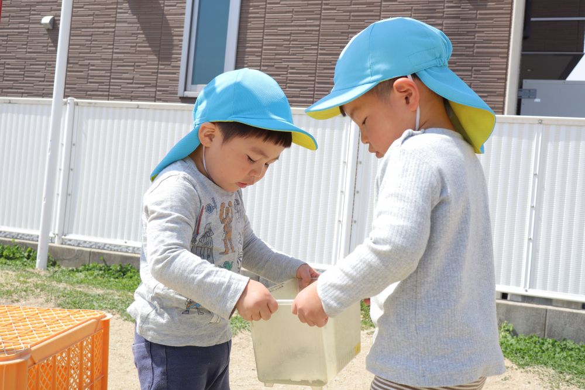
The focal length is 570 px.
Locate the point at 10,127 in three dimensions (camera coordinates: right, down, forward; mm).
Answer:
(-3399, -817, 6863)

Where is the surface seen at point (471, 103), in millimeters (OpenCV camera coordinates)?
(471, -240, 1496)

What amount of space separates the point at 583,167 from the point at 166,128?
404 centimetres

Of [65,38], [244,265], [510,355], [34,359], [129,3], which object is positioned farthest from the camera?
[129,3]

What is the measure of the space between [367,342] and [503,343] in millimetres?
1076

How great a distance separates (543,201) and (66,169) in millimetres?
5025

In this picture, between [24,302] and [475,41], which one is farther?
[475,41]

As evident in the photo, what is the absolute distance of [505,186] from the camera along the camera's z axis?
4926 millimetres

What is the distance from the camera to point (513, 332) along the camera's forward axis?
472 cm

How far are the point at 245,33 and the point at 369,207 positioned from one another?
297 centimetres

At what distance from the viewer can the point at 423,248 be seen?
4.29ft

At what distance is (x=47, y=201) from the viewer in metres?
6.10

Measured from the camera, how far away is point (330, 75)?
6.61 meters

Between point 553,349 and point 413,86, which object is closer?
point 413,86

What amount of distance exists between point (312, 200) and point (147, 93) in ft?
9.92

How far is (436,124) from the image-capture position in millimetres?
1556

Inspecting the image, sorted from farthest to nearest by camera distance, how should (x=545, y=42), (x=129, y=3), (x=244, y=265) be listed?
1. (x=545, y=42)
2. (x=129, y=3)
3. (x=244, y=265)

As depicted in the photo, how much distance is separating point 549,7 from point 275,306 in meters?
8.30

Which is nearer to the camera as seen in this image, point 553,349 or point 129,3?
point 553,349

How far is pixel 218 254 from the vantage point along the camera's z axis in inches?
70.5

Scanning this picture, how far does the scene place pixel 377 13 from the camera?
6484mm

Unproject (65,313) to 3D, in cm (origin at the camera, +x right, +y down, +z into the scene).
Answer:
(-76, 40, 191)

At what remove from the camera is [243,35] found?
7.00 meters
